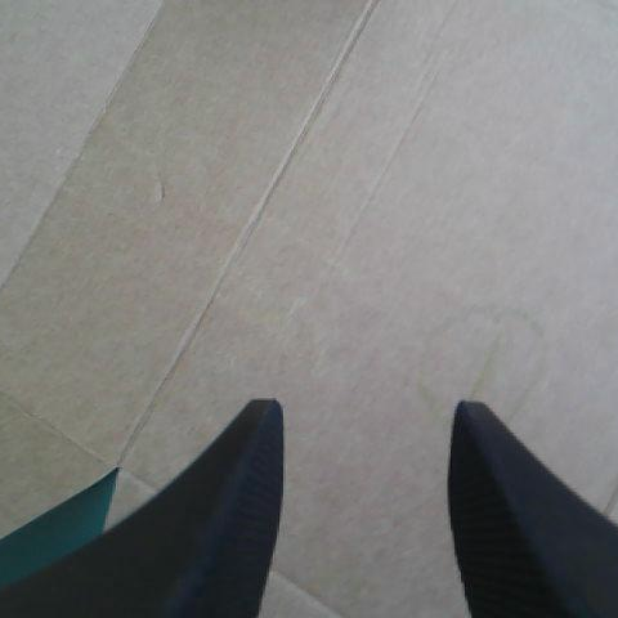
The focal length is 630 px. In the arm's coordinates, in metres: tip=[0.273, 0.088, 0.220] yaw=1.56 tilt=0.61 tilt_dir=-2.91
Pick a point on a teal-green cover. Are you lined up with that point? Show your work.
Teal-green cover: at (65, 528)
Spot straight below the gripper: (416, 435)
Offset right in the image ≈ -0.148 m
Offset up in the image ≈ -0.041 m
Image right, in the arm's axes = (cos(yaw), sin(yaw)) = (cos(1.56), sin(1.56)) = (0.011, 1.000)
Image up, in the arm's axes = (-sin(yaw), cos(yaw)) = (-1.000, 0.011)
Move = offset right * image right + offset up * image up = -0.148 * (0.011, 1.000) + (-0.041) * (-1.000, 0.011) = (0.039, -0.148) m
New position = tip + move = (0.273, 0.088) + (0.039, -0.148) = (0.312, -0.060) m
Length of the move = sqrt(0.039^2 + (-0.148)^2) = 0.153 m
Lined up (within 0.02 m)? 0.153 >= 0.02, so no
